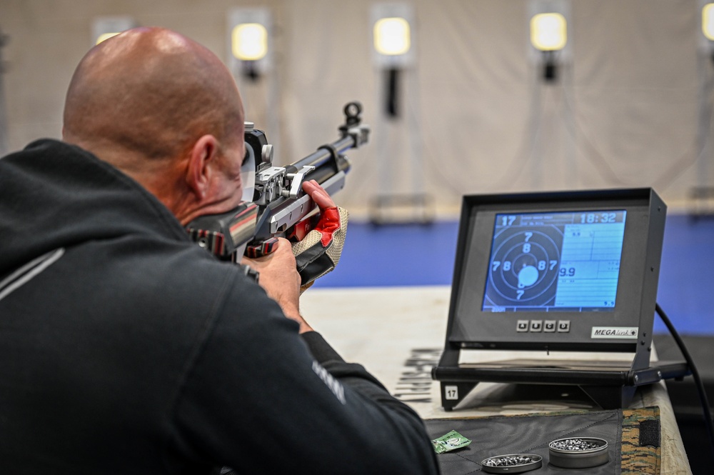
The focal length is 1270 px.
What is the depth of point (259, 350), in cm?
134.1
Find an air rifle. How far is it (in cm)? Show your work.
Pixel: (278, 193)
Edge pixels: (206, 249), (360, 123)
Apparent size = √((360 - 206)² + (249 - 123)²) = 199 px
Actual size ≈ 28.3 cm
Distance from the camera = focal length · actual size / apparent size = 1270 · 28.3 / 199 = 180.6 cm
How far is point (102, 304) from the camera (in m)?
1.332
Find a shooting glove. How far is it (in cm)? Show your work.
Pixel: (321, 246)
Edge pixels: (300, 288), (342, 208)
Apparent size = √((342 - 300)² + (288 - 208)²) = 90 px
Actual size ≈ 13.2 cm
Distance from the camera = focal length · actual size / apparent size = 1270 · 13.2 / 90 = 186.3 cm
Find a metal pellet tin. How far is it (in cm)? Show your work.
Pixel: (578, 452)
Edge pixels: (548, 453), (607, 452)
Apparent size = √((607 - 548)² + (453 - 452)²) = 59 px
Actual size ≈ 7.6 cm
Distance from the camera = focal length · actual size / apparent size = 1270 · 7.6 / 59 = 163.6 cm
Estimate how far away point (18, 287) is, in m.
1.359
